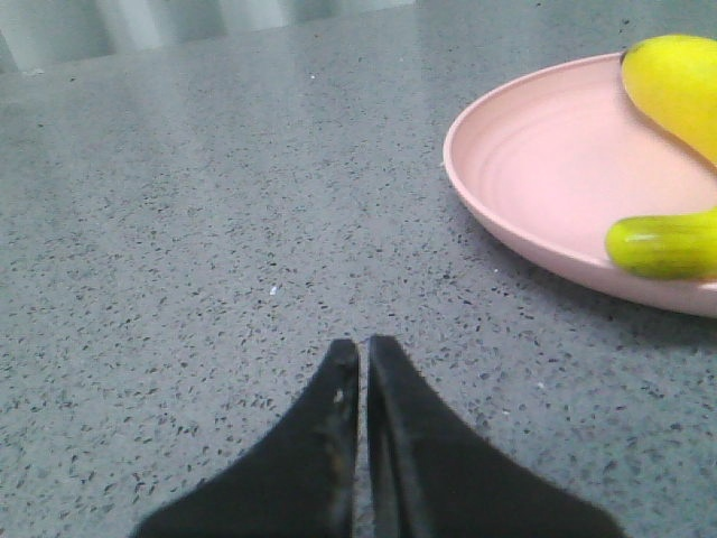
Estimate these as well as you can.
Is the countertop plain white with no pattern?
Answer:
No, it's grey and speckled.
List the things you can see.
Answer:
Pink plate, yellow items, speckled grey surface, dark gripper tips
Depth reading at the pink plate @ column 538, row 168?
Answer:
26.7 centimetres
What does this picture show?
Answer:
A pink plate holding yellow items sits on a speckled grey surface, with the dark tips of a gripper at the bottom of the view.
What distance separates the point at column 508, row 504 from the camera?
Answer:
5.7 centimetres
